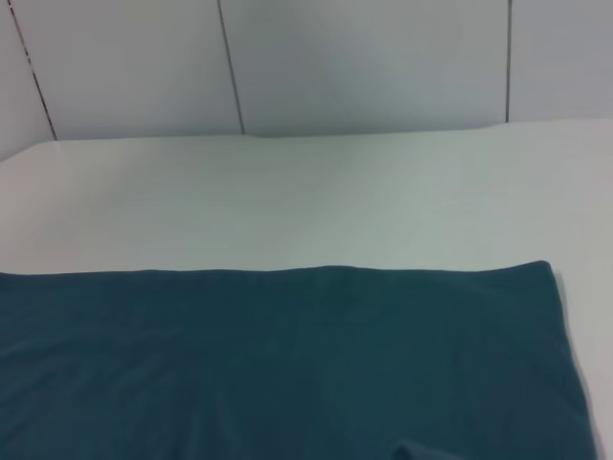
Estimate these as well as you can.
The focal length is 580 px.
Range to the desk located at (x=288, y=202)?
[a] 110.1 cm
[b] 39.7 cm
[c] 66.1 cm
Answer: c
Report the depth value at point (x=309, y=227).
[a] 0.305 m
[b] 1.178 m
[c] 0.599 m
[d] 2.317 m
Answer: c
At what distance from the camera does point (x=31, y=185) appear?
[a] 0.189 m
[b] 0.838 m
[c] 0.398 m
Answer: b
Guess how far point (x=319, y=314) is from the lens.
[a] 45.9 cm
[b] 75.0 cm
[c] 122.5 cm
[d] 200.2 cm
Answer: a
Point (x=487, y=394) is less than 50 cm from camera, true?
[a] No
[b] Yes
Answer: b
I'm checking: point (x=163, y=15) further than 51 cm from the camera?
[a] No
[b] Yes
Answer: b
